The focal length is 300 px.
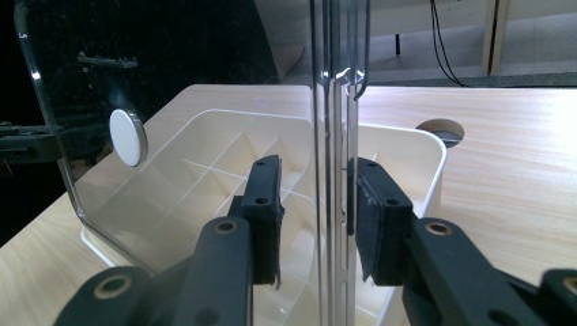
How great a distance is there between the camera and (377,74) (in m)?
1.583

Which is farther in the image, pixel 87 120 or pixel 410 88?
pixel 410 88

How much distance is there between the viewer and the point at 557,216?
8.64 inches

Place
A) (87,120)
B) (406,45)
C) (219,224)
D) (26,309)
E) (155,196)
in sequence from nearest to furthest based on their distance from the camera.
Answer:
(219,224) → (155,196) → (87,120) → (26,309) → (406,45)

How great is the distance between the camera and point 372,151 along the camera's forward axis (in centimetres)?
26.0

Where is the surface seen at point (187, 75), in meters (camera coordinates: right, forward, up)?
(-0.063, 0.183, 0.054)

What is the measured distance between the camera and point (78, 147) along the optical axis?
26.3 cm

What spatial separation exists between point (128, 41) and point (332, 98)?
190mm

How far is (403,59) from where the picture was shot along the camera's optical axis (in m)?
1.590

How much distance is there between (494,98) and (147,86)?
34.7cm

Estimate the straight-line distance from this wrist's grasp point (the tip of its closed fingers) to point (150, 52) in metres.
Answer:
0.153

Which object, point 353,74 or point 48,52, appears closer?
point 353,74

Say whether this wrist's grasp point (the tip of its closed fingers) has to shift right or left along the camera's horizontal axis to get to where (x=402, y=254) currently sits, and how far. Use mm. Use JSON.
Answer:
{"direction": "right", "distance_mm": 20}

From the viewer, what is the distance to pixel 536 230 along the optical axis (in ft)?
0.715

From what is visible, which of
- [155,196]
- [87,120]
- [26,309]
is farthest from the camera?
[26,309]

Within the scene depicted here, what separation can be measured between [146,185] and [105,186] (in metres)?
0.056

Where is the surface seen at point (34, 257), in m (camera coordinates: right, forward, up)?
(-0.363, 0.420, -0.136)

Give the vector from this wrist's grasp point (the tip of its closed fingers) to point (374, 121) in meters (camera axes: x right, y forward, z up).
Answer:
(0.099, 0.255, 0.058)

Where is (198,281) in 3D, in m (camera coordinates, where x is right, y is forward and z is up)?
(-0.016, 0.054, -0.022)

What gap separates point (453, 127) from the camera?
0.322 m

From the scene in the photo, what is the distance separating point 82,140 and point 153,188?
0.307 ft

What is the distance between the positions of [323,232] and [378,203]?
20 mm

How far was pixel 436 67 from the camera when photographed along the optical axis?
1.433 m

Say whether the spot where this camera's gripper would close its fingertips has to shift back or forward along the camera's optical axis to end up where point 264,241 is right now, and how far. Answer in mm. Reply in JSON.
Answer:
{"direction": "back", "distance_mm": 37}

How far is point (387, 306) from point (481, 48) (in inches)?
65.89

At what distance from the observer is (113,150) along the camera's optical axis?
0.251 m
